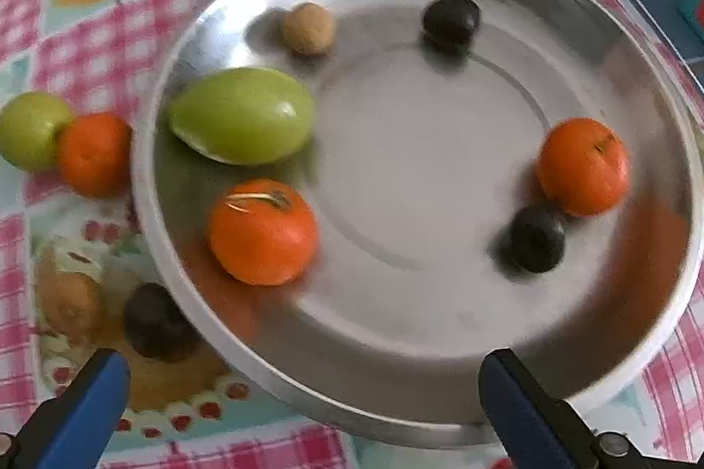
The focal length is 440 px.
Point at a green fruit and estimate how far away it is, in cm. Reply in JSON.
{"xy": [245, 115], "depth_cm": 15.1}
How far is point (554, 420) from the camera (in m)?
0.073
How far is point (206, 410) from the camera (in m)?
0.151
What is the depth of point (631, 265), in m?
0.139
